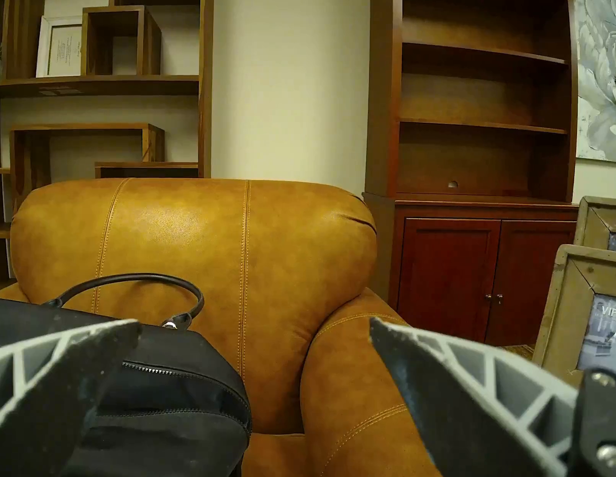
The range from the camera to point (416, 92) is 1.81 meters.
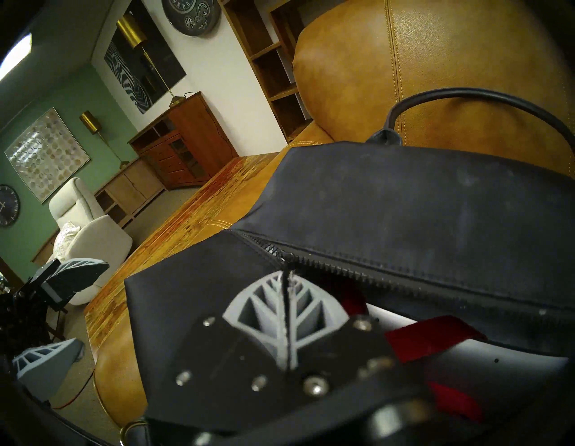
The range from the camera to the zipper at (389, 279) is 0.09 meters.
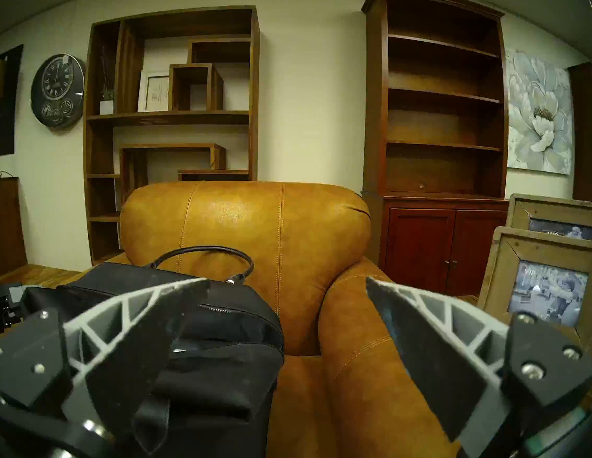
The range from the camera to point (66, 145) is 1.66 meters.
